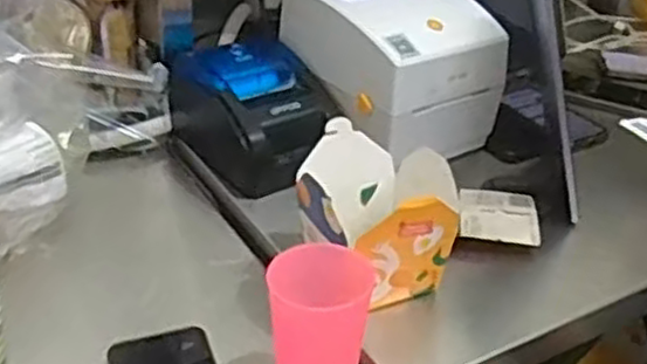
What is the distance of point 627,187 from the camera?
99.1 centimetres

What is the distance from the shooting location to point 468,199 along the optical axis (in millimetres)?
838

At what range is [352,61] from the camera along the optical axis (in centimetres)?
86.0

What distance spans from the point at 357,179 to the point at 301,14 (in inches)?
9.81

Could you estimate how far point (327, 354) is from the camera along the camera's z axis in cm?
63.1

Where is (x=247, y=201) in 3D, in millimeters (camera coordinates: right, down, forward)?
(-78, 20, 864)

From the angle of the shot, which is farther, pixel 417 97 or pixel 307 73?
pixel 307 73

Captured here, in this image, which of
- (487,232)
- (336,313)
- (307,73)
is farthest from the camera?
(307,73)

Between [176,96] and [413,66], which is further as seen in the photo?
[176,96]

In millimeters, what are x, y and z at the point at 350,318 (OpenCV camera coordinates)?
(21, 102, 619)

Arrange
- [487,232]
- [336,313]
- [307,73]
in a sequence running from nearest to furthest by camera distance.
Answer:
[336,313]
[487,232]
[307,73]

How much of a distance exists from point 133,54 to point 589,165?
577 millimetres

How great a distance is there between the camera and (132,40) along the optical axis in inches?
39.45

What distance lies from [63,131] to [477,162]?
0.453 m

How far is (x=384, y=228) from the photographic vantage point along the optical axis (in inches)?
25.45

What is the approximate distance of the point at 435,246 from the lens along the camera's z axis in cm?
68.4

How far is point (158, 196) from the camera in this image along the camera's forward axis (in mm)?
1031

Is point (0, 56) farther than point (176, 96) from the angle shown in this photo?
No

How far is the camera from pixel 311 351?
0.630 m

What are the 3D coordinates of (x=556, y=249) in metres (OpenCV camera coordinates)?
(0.241, 0.071, 0.838)

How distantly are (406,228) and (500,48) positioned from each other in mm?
333

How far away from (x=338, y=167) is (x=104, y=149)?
0.348 meters

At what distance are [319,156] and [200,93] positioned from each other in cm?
24.1
